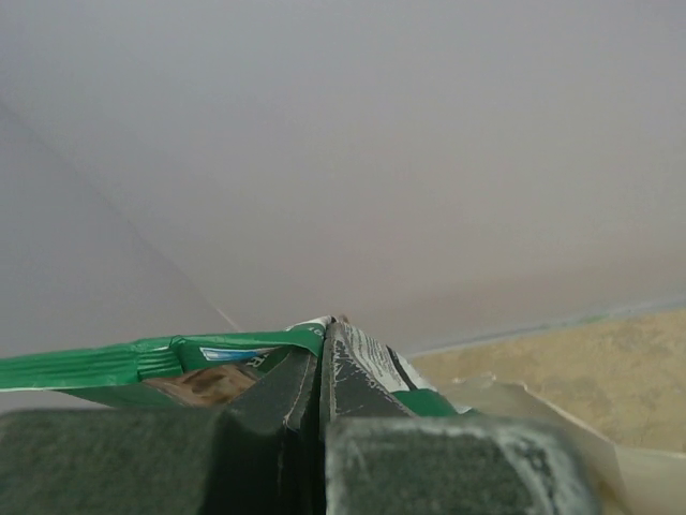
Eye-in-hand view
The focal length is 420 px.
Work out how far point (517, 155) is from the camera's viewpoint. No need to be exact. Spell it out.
four hundred twenty millimetres
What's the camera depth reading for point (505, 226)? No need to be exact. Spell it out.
four hundred ninety millimetres
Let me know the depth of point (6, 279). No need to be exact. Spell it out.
three hundred fifty-six millimetres
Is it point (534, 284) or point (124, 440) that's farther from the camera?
point (534, 284)
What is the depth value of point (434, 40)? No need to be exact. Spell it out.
three hundred forty-four millimetres
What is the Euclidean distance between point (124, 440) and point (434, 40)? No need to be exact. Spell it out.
three hundred eighty millimetres
